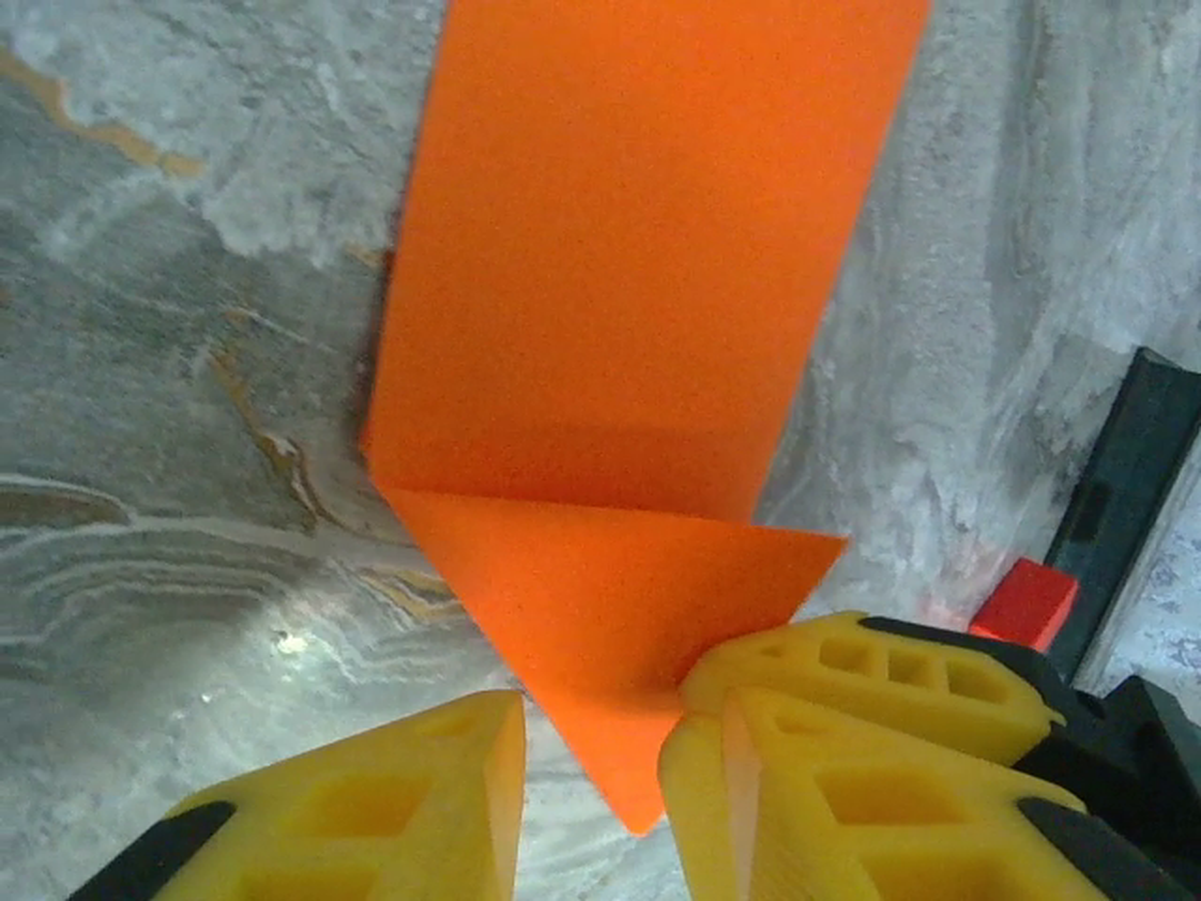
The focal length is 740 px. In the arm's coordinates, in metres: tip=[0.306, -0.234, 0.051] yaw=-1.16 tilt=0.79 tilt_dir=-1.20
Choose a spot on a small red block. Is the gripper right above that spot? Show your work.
Small red block: pixel (1023, 605)
Going straight down, the gripper lands at: (471, 611)
Offset right in the image ≈ 0.311 m
Offset up in the image ≈ -0.170 m
Image right, in the arm's axes = (cos(yaw), sin(yaw)) = (cos(-1.16), sin(-1.16)) = (0.399, -0.917)
Image up, in the arm's axes = (-sin(yaw), cos(yaw)) = (0.917, 0.399)
Move = offset right × image right + offset up × image up = 0.311 × (0.399, -0.917) + (-0.170) × (0.917, 0.399) = (-0.032, -0.353) m
New position = tip + move = (0.306, -0.234) + (-0.032, -0.353) = (0.274, -0.587) m
Length of the move = √((-0.032)² + (-0.353)²) = 0.354 m
Lined up (within 0.02 m)? 0.354 ≥ 0.02, so no
